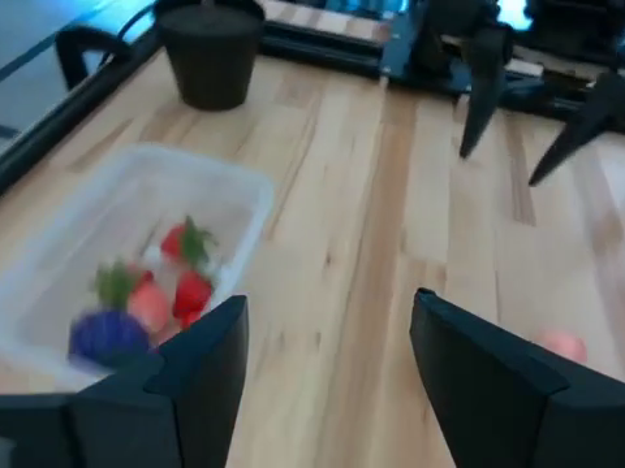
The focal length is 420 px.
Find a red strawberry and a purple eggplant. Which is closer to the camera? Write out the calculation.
Red strawberry: pixel (193, 297), depth: about 29.6 cm
Purple eggplant: pixel (108, 337), depth: about 25.2 cm
Compare the depths: 25.2 < 29.6
Closer to the camera: purple eggplant
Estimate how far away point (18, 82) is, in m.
2.011
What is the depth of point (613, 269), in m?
0.385
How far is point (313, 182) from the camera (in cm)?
42.8
